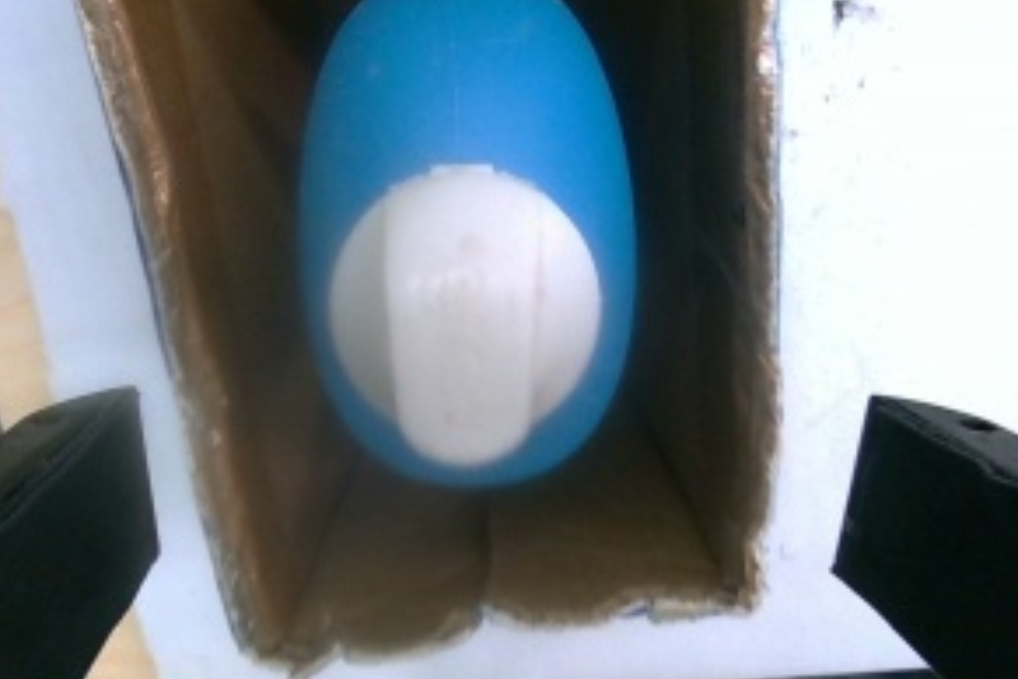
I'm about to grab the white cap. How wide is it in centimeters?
Just about 3.1 cm.
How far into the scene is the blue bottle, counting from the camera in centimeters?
About 8.5 cm.
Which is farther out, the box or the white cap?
The box.
